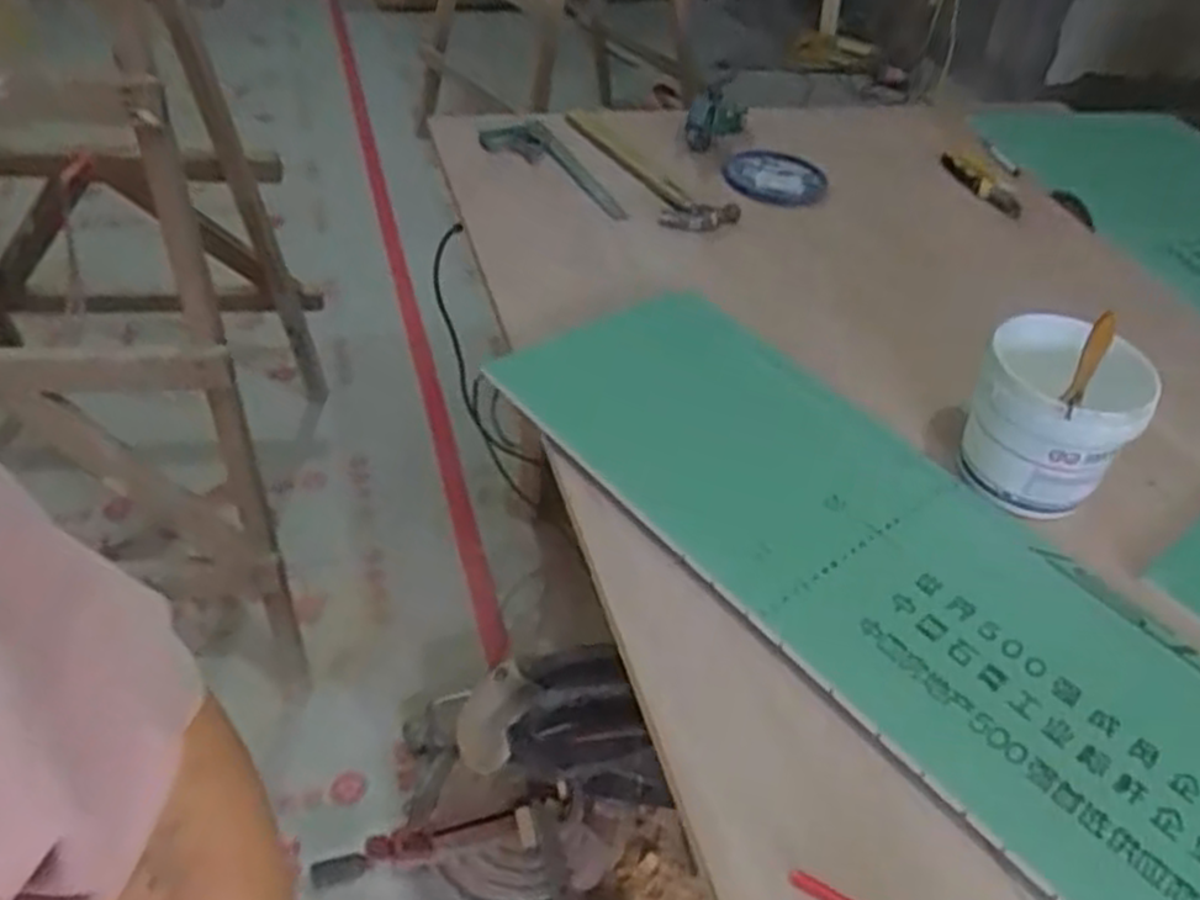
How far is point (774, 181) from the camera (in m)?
1.435
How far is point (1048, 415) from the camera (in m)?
0.865
